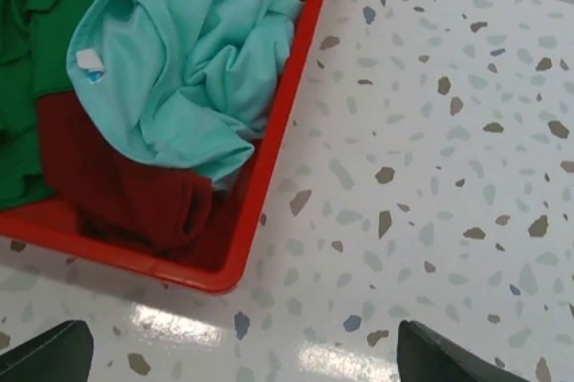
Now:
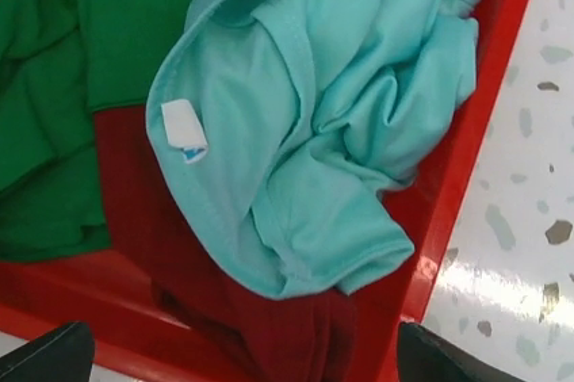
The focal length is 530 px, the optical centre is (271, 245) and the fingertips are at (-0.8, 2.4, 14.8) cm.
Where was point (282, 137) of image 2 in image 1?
[157, 72]
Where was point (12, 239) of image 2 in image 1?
out of view
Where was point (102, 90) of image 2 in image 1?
[43, 81]
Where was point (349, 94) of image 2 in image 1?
[203, 53]
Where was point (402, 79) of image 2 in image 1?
[240, 48]
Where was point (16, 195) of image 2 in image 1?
out of view
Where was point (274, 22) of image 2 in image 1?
[146, 1]
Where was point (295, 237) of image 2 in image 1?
[171, 144]
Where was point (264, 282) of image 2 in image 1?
[143, 157]
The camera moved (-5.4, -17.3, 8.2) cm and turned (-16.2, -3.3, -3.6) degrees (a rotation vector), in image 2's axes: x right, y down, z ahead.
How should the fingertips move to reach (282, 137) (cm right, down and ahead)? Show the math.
Same point in image 1: (157, 72)
Lens distortion: small
Without the rotation = (157, 72) rotated by (16.2, 3.3, 3.6) degrees = (192, -120)
Shift in y = -120 - 137 = -257 px
Pixels from centre = -120 - 245 = -365 px
Depth = (focal length * move down - pixels from centre * move ahead) / shift = (530 * (-17.3) - (-365) * 8.2) / (-257) = (-9169 - (-2993)) / (-257) = -6176 / (-257) = 24.0 cm
Right of the camera = (x - centre x) * depth / focal length = (282 - 271) * 24.0 / 530 = 0.5 cm
Down from the camera = (y - centre y) * depth / focal length = (137 - 245) * 24.0 / 530 = -4.9 cm
Offset = (right, down, depth) - fingertips = (0.5, -4.9, 24.0) - (-0.8, 2.4, 14.8) = (1.3, -7.3, 9.2) cm
Would the fingertips close on that exact spot? no
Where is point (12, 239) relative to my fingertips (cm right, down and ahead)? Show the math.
Same point in image 1: out of view, so can't triangulate
Depth by eye ≈ 33.0 cm
Right of the camera ≈ -16.3 cm
Down from the camera ≈ -0.4 cm
Offset = (right, down, depth) - fingertips = (-16.3, -0.4, 33.0) - (-0.8, 2.4, 14.8) = (-15.5, -2.8, 18.2) cm
Would the fingertips close on that exact spot? no
